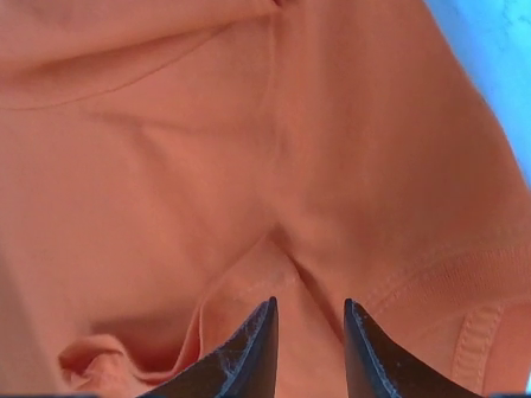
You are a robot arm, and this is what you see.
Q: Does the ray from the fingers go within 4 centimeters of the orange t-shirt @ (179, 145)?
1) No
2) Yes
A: 1
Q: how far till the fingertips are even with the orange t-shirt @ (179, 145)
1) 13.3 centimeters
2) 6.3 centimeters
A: 2
